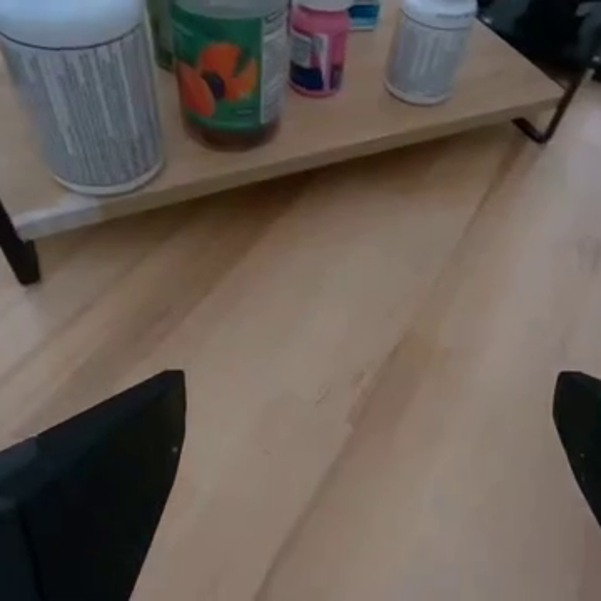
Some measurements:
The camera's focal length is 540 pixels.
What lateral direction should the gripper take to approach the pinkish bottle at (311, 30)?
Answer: left
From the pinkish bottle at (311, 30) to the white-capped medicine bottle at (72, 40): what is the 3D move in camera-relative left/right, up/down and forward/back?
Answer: left by 3.8 inches / down by 2.3 inches / back by 4.3 inches
